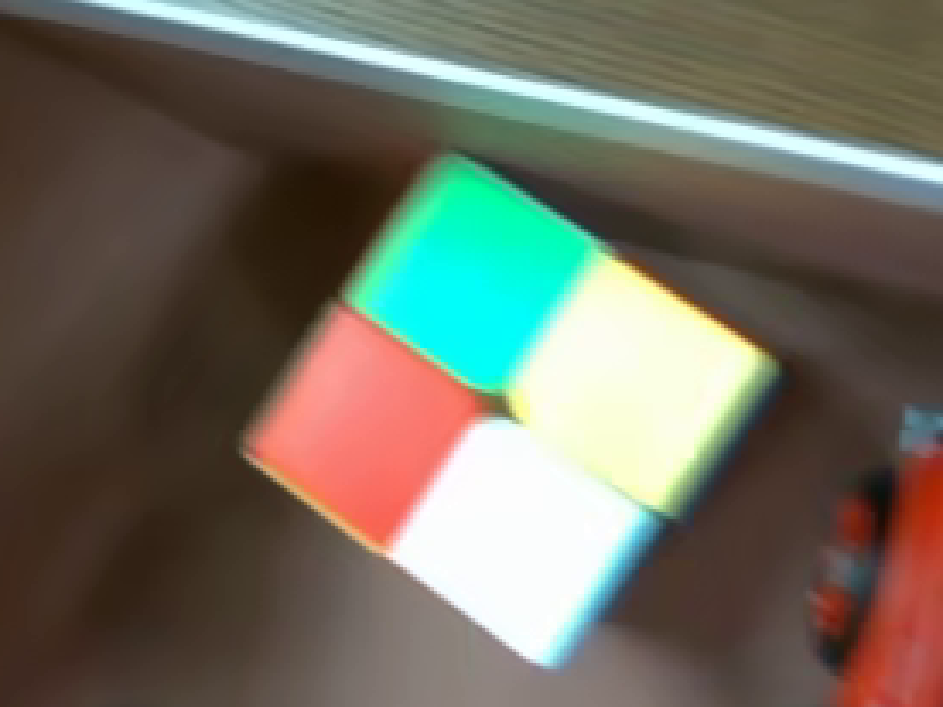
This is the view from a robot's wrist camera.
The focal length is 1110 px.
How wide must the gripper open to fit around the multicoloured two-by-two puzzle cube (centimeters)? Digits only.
5.1
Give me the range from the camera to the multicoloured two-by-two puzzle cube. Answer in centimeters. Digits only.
14.5
